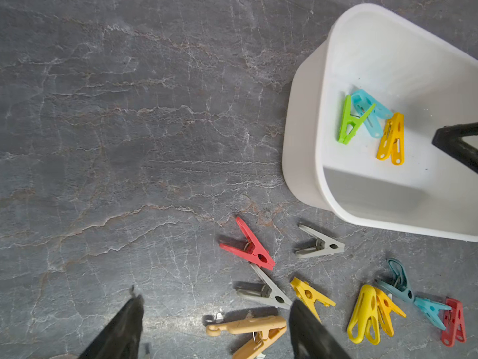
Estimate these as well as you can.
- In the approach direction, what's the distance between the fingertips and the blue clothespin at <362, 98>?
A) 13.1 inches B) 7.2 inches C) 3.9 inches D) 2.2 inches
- B) 7.2 inches
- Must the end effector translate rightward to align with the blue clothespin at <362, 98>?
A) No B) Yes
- B) Yes
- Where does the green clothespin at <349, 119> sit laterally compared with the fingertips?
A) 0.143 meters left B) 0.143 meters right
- B) 0.143 meters right
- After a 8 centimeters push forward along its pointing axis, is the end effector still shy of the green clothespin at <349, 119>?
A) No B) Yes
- B) Yes
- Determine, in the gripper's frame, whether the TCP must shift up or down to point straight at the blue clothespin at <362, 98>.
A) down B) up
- B) up
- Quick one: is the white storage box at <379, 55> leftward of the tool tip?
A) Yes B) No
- B) No
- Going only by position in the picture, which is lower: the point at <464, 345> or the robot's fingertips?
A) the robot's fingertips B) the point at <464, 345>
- B) the point at <464, 345>
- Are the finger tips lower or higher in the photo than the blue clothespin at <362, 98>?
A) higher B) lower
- B) lower
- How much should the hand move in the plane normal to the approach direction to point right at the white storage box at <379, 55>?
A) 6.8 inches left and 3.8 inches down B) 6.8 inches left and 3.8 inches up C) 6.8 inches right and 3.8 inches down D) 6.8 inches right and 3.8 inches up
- D) 6.8 inches right and 3.8 inches up
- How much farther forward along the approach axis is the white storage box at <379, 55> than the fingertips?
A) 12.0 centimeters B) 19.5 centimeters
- B) 19.5 centimeters
